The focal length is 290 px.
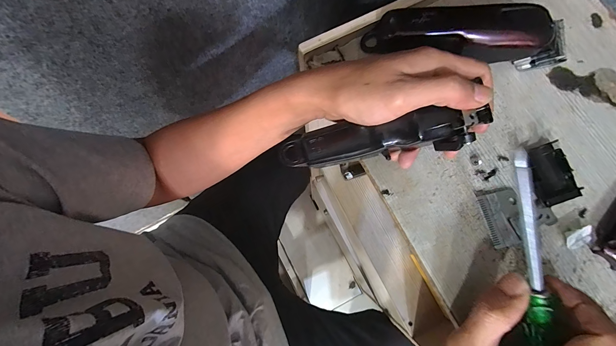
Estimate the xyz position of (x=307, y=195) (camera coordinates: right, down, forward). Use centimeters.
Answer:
(-0.4, 8.9, 115.4)

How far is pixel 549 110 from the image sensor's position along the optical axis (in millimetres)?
277

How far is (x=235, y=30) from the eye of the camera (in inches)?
19.39

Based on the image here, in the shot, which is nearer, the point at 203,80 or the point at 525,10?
the point at 525,10

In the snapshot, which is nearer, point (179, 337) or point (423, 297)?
point (179, 337)

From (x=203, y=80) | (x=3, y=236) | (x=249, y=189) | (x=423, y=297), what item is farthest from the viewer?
(x=249, y=189)

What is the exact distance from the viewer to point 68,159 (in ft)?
0.839

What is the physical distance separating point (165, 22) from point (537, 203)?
0.503 metres

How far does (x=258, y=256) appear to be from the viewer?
0.608 metres

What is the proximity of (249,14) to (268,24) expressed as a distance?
43mm

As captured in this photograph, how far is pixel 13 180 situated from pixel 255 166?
0.423 m

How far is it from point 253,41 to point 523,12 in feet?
1.351

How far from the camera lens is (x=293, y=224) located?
44.81 inches

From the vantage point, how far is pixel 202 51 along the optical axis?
498mm

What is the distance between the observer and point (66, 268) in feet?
0.741

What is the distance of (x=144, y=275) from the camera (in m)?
0.308

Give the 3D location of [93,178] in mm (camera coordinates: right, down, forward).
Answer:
(-203, 5, 275)

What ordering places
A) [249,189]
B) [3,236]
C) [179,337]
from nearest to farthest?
[3,236], [179,337], [249,189]

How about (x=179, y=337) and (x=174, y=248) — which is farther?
(x=174, y=248)

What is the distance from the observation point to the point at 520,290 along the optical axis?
19.3 cm

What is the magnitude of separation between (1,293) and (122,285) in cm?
9.8

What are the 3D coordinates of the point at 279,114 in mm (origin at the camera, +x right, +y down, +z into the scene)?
(-26, -54, 271)

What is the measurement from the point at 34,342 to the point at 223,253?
1.118ft
